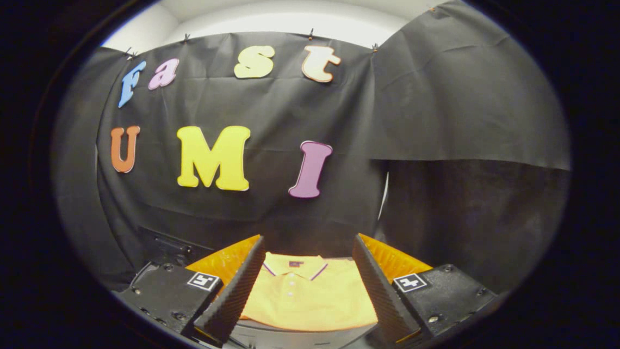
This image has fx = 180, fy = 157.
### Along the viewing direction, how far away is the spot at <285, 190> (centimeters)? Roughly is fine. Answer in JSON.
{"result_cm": 76}

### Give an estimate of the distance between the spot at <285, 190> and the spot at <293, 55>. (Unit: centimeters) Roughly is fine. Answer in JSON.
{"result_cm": 78}

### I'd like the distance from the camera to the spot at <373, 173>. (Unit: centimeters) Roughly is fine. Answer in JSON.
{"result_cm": 75}

